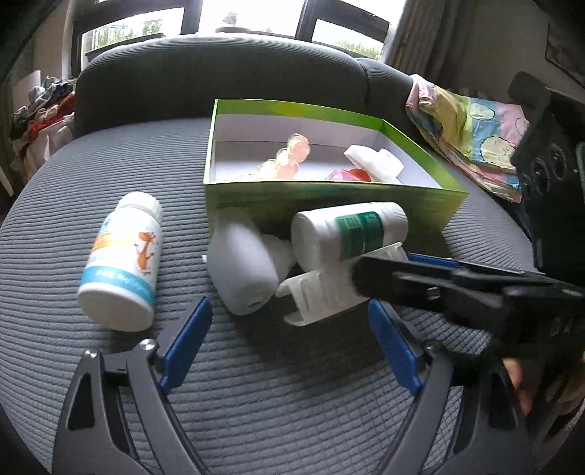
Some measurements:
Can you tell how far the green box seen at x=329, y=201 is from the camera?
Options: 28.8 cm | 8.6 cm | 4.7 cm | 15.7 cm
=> 15.7 cm
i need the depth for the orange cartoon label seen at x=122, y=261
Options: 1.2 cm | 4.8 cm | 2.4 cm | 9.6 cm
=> 9.6 cm
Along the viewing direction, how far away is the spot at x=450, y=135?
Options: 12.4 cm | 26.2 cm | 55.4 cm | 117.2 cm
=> 55.4 cm
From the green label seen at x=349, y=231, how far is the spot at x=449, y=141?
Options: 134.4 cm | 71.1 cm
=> 71.1 cm
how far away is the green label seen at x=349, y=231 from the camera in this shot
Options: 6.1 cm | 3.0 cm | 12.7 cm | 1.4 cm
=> 12.7 cm
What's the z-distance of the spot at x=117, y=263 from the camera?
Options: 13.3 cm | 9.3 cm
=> 9.3 cm
